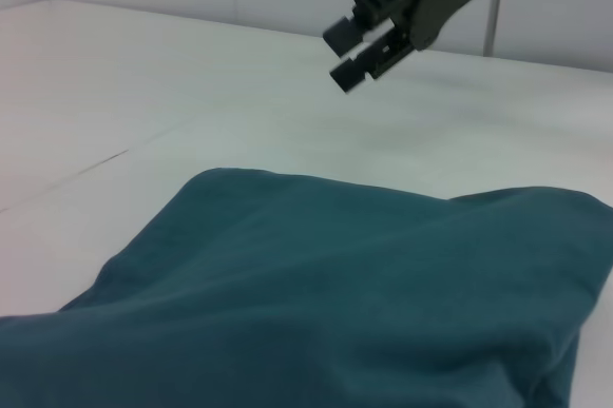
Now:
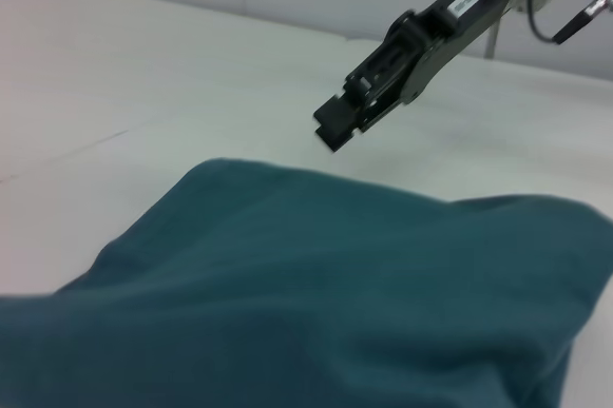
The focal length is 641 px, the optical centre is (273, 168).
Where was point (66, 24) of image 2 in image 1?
[56, 40]
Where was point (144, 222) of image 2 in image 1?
[144, 237]
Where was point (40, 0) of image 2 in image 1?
[29, 17]
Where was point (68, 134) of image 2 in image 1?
[63, 151]
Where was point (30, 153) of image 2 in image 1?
[25, 172]
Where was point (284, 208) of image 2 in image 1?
[285, 215]
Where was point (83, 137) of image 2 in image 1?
[79, 153]
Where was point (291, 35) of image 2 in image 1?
[283, 40]
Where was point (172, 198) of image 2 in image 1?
[172, 211]
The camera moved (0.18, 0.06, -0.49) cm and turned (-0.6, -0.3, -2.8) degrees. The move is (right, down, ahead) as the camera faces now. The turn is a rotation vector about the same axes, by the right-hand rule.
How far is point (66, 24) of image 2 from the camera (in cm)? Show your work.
In image 1: (56, 40)
Lens distortion: small
Corrected for the turn = (56, 40) rotated by (0.6, 0.3, 2.8) degrees = (66, 23)
Shift in y = 23 - 24 = -1 px, too small to triangulate
Depth: about 90.2 cm
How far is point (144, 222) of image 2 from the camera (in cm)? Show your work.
In image 1: (144, 237)
Lens distortion: small
Corrected for the turn = (144, 237) rotated by (0.6, 0.3, 2.8) degrees = (145, 224)
Shift in y = 224 - 222 = 2 px, too small to triangulate
Depth: about 41.2 cm
